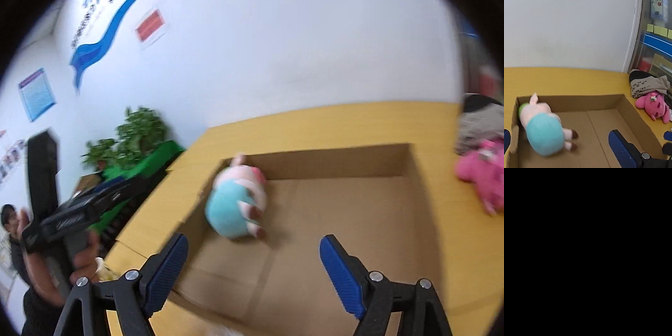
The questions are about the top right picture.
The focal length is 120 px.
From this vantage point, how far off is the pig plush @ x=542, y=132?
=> 23.7 centimetres
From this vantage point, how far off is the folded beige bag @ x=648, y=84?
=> 68.0 centimetres
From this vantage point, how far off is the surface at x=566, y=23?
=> 72.9 centimetres
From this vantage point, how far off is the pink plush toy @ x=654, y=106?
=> 54.3 centimetres
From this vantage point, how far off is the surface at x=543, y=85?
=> 59.5 centimetres
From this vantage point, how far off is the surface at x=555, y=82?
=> 65.7 centimetres
